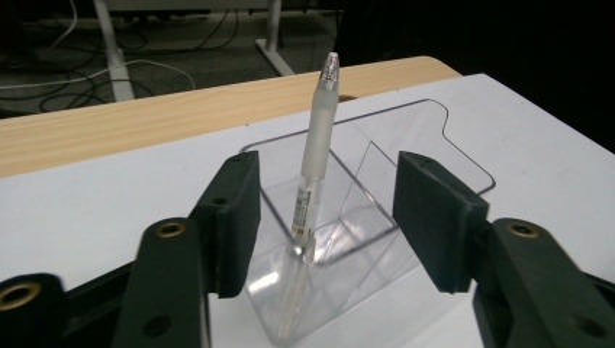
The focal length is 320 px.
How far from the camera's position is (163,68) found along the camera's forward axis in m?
1.43

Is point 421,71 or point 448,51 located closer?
point 421,71

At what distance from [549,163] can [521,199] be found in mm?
88

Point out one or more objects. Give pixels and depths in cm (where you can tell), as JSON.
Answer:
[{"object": "organiser", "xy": [443, 134], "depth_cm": 18.8}, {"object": "pen", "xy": [315, 145]}]

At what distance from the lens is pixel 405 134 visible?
0.662ft

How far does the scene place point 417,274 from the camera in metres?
0.22

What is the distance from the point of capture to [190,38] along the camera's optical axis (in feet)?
5.44

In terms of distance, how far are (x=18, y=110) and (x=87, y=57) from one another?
0.42 m

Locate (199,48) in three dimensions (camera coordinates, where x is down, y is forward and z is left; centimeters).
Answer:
(-64.4, 160.4, 55.4)

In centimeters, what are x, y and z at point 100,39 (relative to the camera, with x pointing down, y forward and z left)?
(-64.4, 149.5, 99.2)

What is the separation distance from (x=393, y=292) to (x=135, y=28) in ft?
6.28

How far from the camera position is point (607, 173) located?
13.85 inches

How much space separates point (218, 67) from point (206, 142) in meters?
1.38

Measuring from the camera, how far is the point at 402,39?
123.3cm

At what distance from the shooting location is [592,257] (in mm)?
265

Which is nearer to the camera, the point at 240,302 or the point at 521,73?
the point at 240,302

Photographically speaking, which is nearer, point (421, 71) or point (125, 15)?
point (421, 71)

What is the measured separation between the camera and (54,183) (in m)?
0.22
